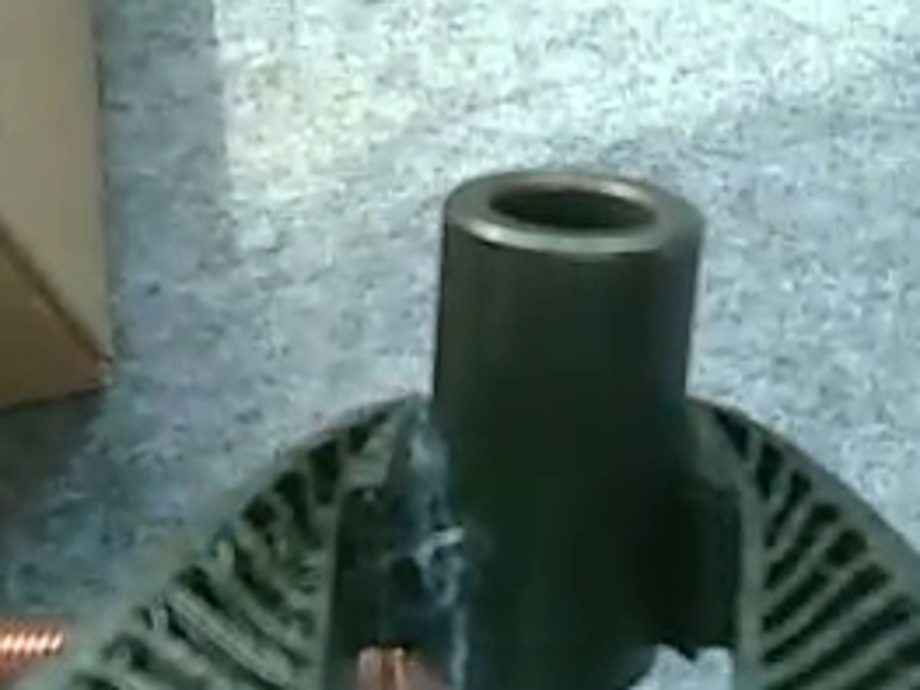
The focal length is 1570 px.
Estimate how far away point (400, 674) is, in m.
0.182
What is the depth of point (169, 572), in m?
0.101
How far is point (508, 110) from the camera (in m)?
0.239
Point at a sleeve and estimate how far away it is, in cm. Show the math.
Position in the image: (571, 422)
Opposite edges: (443, 444), (691, 433)
Span in the image = √((691 − 443)² + (444 − 433)²) = 248 px
Real span ≈ 1.8 cm
Depth = focal length × real span / span in the image = 1570 × 1.8 / 248 = 11.4 cm
